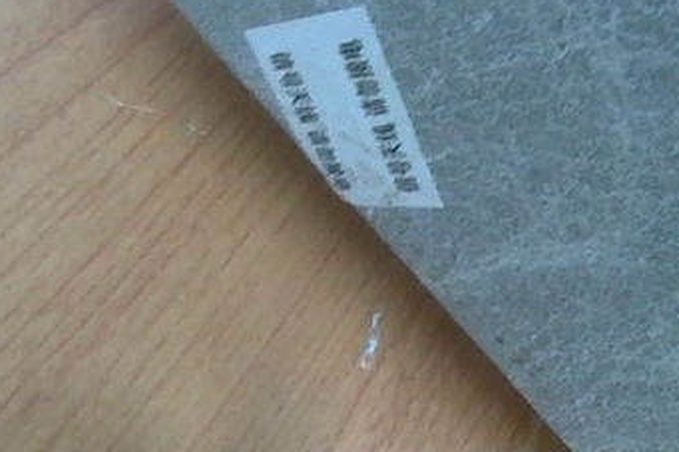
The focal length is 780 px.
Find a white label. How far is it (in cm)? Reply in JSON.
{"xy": [323, 64], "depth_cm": 8.6}
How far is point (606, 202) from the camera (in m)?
0.080
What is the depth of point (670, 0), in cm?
6.2
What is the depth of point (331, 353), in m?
0.125
